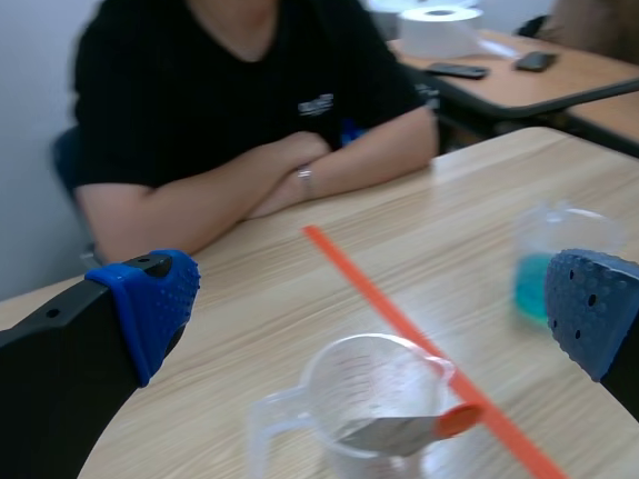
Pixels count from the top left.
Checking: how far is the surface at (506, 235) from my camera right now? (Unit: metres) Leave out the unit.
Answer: 0.557
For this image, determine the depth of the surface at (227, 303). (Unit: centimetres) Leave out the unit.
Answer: 49.3
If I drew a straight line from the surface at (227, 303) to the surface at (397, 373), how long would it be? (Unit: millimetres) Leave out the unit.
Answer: 235
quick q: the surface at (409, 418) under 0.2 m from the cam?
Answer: no
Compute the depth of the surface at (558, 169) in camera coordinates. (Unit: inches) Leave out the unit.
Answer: 27.2
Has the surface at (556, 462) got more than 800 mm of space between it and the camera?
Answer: no
